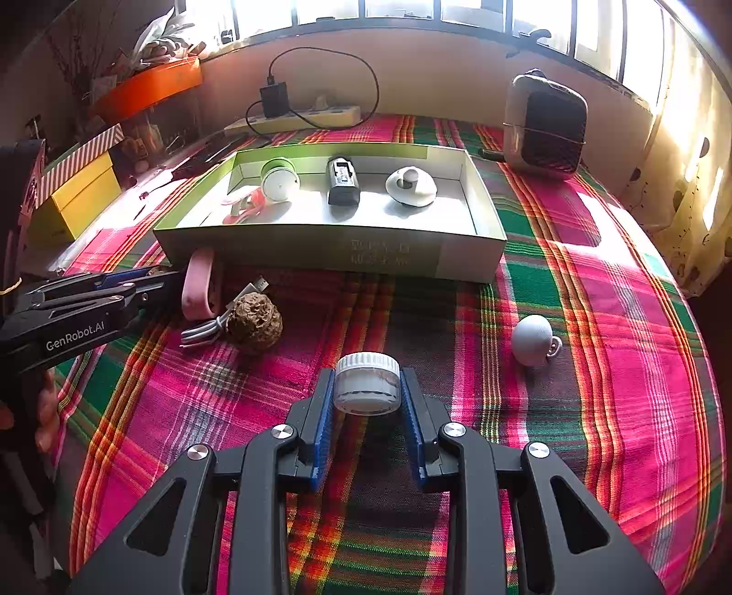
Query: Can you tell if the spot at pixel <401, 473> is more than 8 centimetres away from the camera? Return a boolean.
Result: true
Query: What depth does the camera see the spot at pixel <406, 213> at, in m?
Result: 0.214 metres
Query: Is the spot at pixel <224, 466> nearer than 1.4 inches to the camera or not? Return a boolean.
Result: false
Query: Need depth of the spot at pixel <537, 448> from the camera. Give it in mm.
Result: 64 millimetres
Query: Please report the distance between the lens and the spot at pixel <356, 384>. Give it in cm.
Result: 10.6 centimetres
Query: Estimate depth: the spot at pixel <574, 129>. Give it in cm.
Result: 21.7 centimetres
